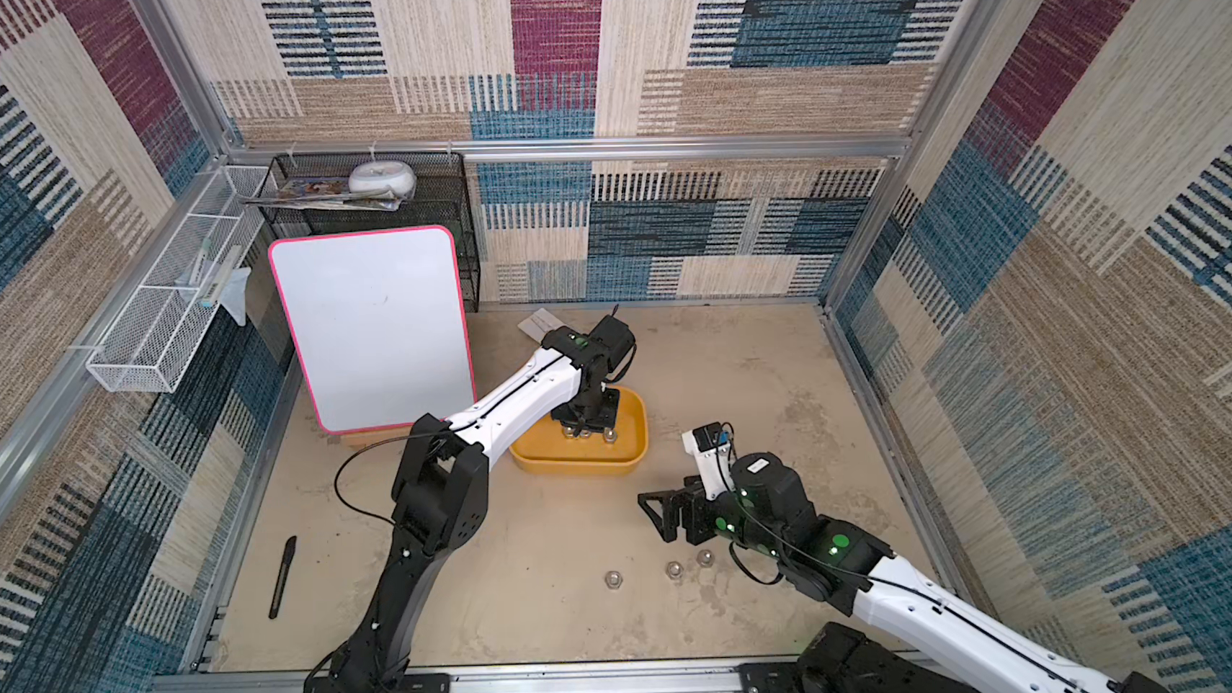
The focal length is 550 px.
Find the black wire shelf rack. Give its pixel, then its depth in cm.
(442, 177), 97.1 cm
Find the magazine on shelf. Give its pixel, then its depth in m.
(315, 191), 0.934 m
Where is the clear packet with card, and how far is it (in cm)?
(537, 326), 118.0 cm
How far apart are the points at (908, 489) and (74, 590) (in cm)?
126.8
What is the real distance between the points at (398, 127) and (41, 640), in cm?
84.0
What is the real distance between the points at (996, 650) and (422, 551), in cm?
53.4
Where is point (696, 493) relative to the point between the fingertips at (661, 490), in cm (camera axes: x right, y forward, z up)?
2.3, -10.1, 2.1
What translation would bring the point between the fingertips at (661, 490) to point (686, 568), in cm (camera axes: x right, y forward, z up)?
5.5, 7.6, -14.2
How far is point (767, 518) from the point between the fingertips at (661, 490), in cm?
20.6
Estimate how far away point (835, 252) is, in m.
1.173
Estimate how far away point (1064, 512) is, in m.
0.710
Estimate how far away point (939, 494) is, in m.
0.945
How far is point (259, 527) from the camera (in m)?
0.921
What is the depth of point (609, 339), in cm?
76.5
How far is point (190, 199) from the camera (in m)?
0.850
